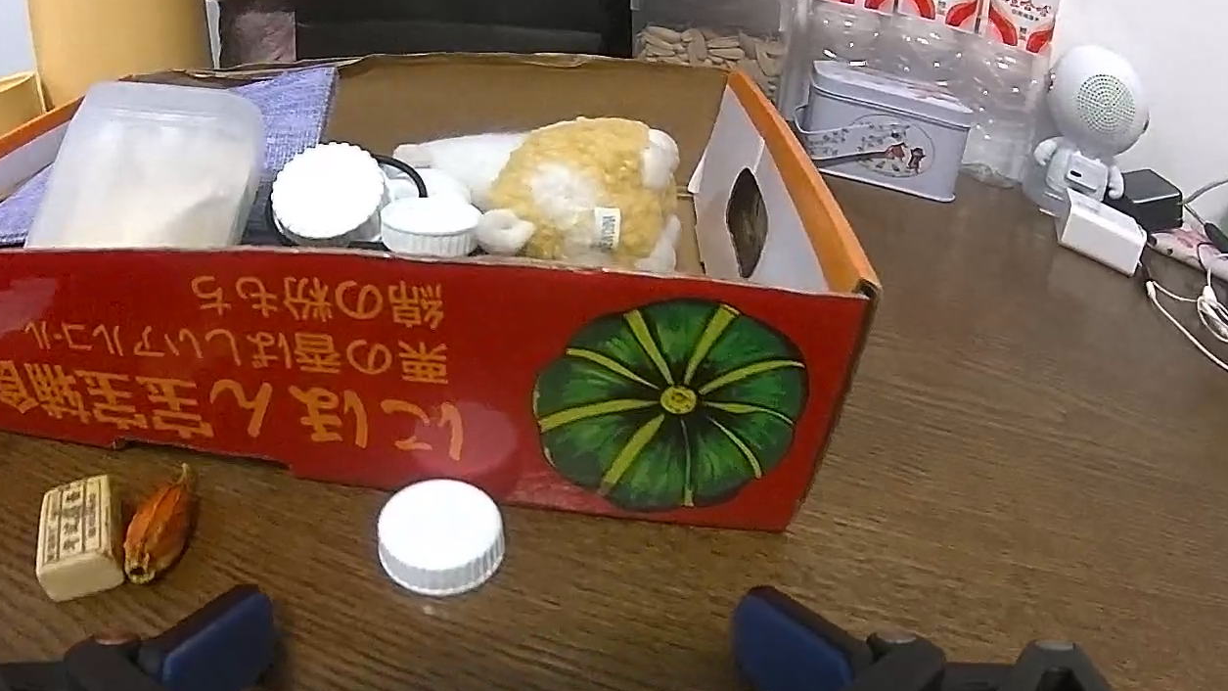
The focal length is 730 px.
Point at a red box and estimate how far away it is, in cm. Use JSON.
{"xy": [685, 395], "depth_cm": 15.1}
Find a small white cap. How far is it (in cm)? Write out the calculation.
Location: (440, 529)
Edges: (377, 541), (502, 533)
Apparent size = √((502 − 377)² + (541 − 533)²) = 125 px
Actual size ≈ 2.9 cm
Depth = focal length × actual size ÷ apparent size = 730 × 2.9 ÷ 125 = 16.9 cm
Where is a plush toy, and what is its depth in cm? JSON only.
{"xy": [576, 193], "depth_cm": 19.9}
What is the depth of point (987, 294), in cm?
28.9
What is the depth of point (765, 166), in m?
0.23
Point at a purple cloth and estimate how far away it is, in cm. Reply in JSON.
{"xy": [294, 100], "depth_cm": 25.0}
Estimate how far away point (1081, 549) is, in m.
0.17
